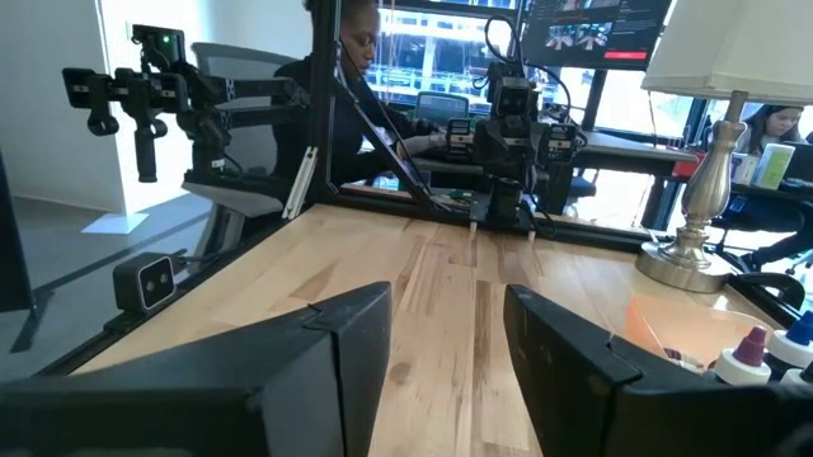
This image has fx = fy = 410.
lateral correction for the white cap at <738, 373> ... right: 20.3 centimetres
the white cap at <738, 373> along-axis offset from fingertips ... 12.4 centimetres
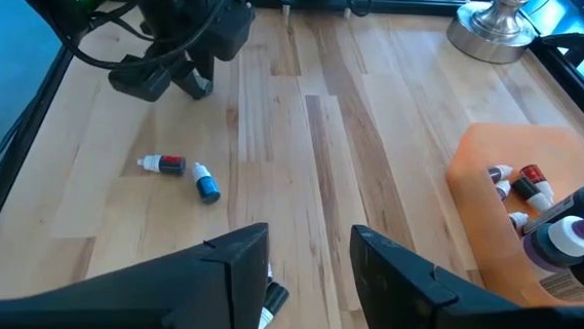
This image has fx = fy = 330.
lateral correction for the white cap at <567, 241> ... right: 19.9 centimetres
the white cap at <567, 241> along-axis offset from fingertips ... 11.7 centimetres
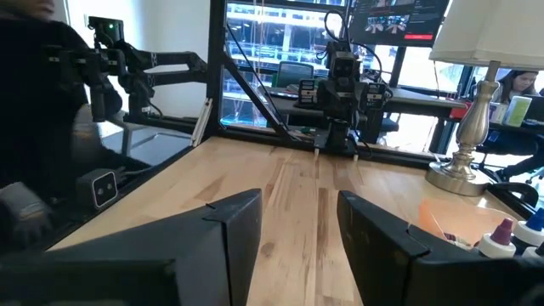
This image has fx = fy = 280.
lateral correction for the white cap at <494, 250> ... right: 20.3 centimetres
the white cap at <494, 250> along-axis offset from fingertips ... 12.4 centimetres
